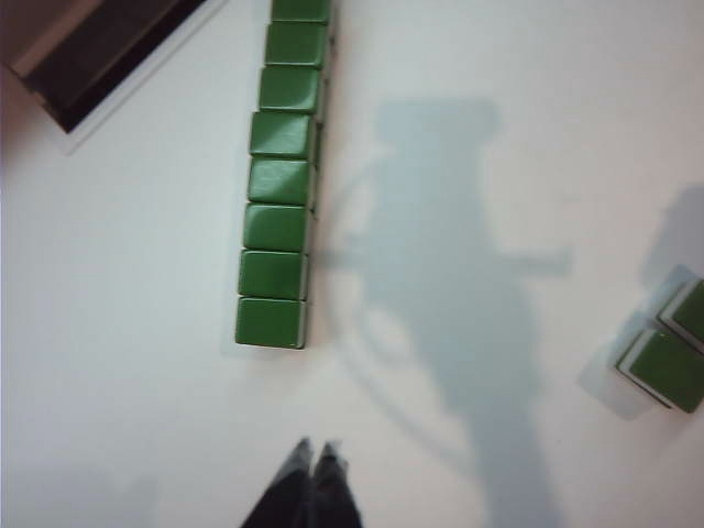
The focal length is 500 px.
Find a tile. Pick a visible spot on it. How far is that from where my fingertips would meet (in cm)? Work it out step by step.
Where the fingertips would meet: at (312, 465), depth ≈ 9.5 cm
Tile: at (270, 274), depth ≈ 34.4 cm
Forward = object depth − fingertip depth = 34.4 − 9.5 = 24.9 cm
Right of the fingertips ≈ -5.4 cm
Down from the fingertips ≈ -3.2 cm
Distance = √(forward² + right² + down²) = √(24.9² + (-5.4)² + (-3.2)²) = 25.7 cm
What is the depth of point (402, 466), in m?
0.363
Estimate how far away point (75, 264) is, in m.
0.410
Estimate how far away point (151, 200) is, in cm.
40.9
